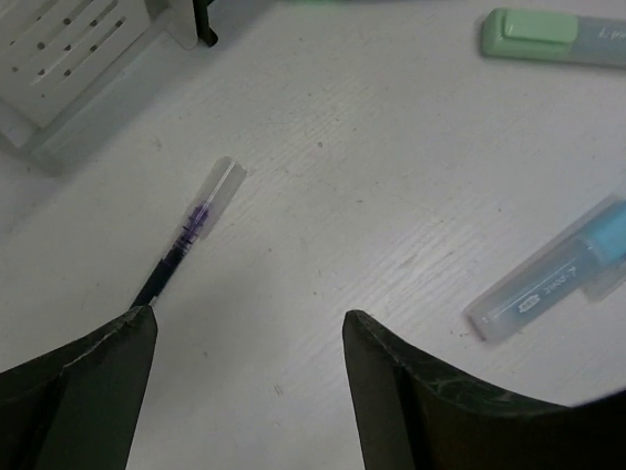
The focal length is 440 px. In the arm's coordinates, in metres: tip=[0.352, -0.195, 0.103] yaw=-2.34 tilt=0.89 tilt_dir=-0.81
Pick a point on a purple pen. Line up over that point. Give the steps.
Purple pen: at (188, 231)
Where the gripper would land: (246, 301)
Error right in the image ≈ -0.030 m
Error up in the image ≈ 0.039 m
Image right, in the arm's axes = (cos(yaw), sin(yaw)) = (cos(-2.34), sin(-2.34)) = (-0.696, -0.718)
Image up, in the arm's axes = (-sin(yaw), cos(yaw)) = (0.718, -0.696)
Move = error right × image right + error up × image up = -0.030 × (-0.696, -0.718) + 0.039 × (0.718, -0.696) = (0.049, -0.006) m
New position = tip + move = (0.352, -0.195) + (0.049, -0.006) = (0.401, -0.201) m
Distance to move = √(0.049² + (-0.006)²) = 0.049 m
Lined up already (within 0.02 m)? 0.049 ≥ 0.02, so no
